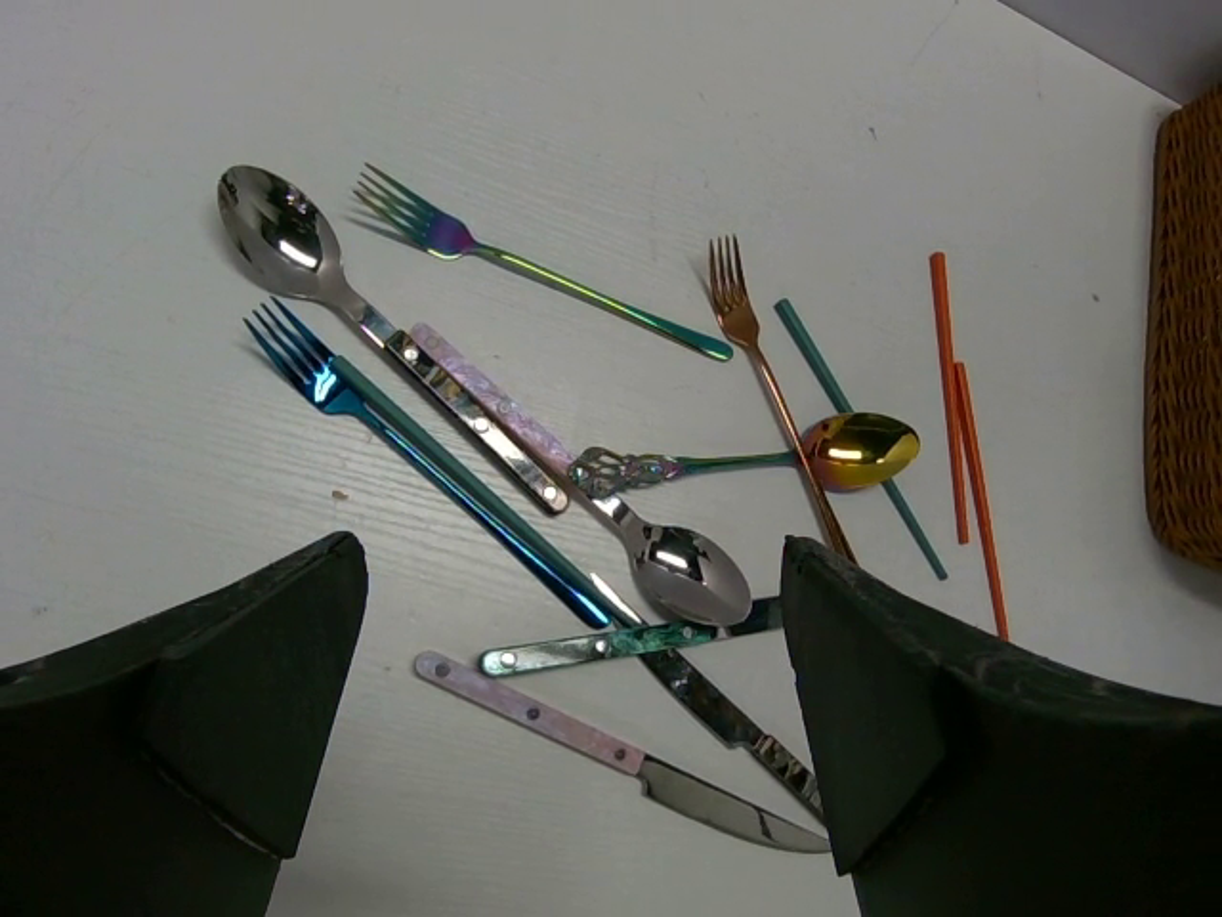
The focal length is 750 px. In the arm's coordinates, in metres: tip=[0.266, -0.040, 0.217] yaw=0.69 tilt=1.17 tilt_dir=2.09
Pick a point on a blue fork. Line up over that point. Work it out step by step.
Blue fork: pixel (325, 377)
Going straight down, the gripper lands at: (421, 612)
Error right in the image ≈ -0.050 m
Error up in the image ≈ 0.103 m
Image right, in the arm's axes = (cos(yaw), sin(yaw)) = (cos(0.69), sin(0.69)) = (0.771, 0.637)
Image up, in the arm's axes = (-sin(yaw), cos(yaw)) = (-0.637, 0.771)
Move = error right × image right + error up × image up = -0.050 × (0.771, 0.637) + 0.103 × (-0.637, 0.771) = (-0.104, 0.048) m
Target = tip + move = (0.266, -0.040) + (-0.104, 0.048) = (0.162, 0.008) m
Distance to move = √((-0.104)² + 0.048²) = 0.115 m
Lined up before moving (within 0.02 m)? 0.115 ≥ 0.02, so no
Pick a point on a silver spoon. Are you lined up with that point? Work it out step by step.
Silver spoon: pixel (281, 234)
Going straight down, the gripper lands at: (421, 612)
Error right in the image ≈ -0.074 m
Error up in the image ≈ 0.158 m
Image right, in the arm's axes = (cos(yaw), sin(yaw)) = (cos(0.69), sin(0.69)) = (0.771, 0.637)
Image up, in the arm's axes = (-sin(yaw), cos(yaw)) = (-0.637, 0.771)
Move = error right × image right + error up × image up = -0.074 × (0.771, 0.637) + 0.158 × (-0.637, 0.771) = (-0.158, 0.075) m
Target = tip + move = (0.266, -0.040) + (-0.158, 0.075) = (0.108, 0.035) m
Distance to move = √((-0.158)² + 0.075²) = 0.175 m
Lined up (within 0.02 m)? 0.175 ≥ 0.02, so no
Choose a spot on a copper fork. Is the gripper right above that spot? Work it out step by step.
Copper fork: pixel (732, 304)
Going straight down, the gripper lands at: (421, 612)
Error right in the image ≈ 0.159 m
Error up in the image ≈ 0.172 m
Image right, in the arm's axes = (cos(yaw), sin(yaw)) = (cos(0.69), sin(0.69)) = (0.771, 0.637)
Image up, in the arm's axes = (-sin(yaw), cos(yaw)) = (-0.637, 0.771)
Move = error right × image right + error up × image up = 0.159 × (0.771, 0.637) + 0.172 × (-0.637, 0.771) = (0.013, 0.234) m
Target = tip + move = (0.266, -0.040) + (0.013, 0.234) = (0.279, 0.194) m
Distance to move = √(0.013² + 0.234²) = 0.234 m
Lined up (within 0.02 m)? 0.234 ≥ 0.02, so no
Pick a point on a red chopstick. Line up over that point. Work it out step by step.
Red chopstick: pixel (940, 256)
Going straight down, the gripper lands at: (421, 612)
Error right in the image ≈ 0.313 m
Error up in the image ≈ 0.230 m
Image right, in the arm's axes = (cos(yaw), sin(yaw)) = (cos(0.69), sin(0.69)) = (0.771, 0.637)
Image up, in the arm's axes = (-sin(yaw), cos(yaw)) = (-0.637, 0.771)
Move = error right × image right + error up × image up = 0.313 × (0.771, 0.637) + 0.230 × (-0.637, 0.771) = (0.095, 0.377) m
Target = tip + move = (0.266, -0.040) + (0.095, 0.377) = (0.361, 0.337) m
Distance to move = √(0.095² + 0.377²) = 0.389 m
Lined up before moving (within 0.02 m)? 0.389 ≥ 0.02, so no
